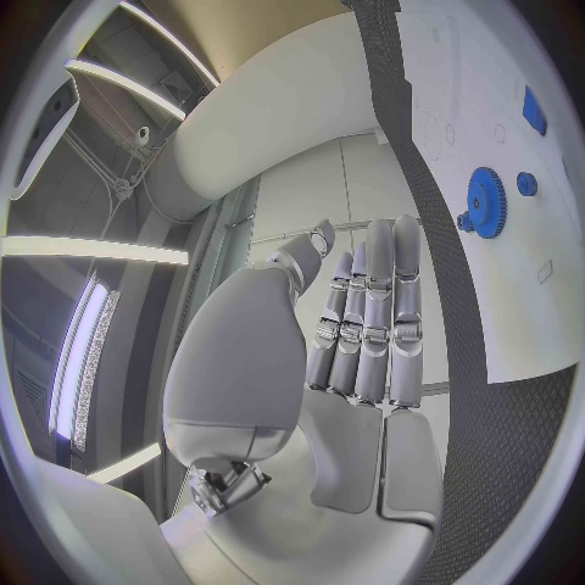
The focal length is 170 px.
The surface at [355, 228] appears at a camera distance of 1083 mm.
Between the surface at [160, 406] and the surface at [432, 313], the one more in the foreground is the surface at [432, 313].
Between the surface at [209, 229] and the surface at [185, 146], the one lying at greater depth is the surface at [209, 229].
The camera is separated from the surface at [375, 159] by 1163 mm.
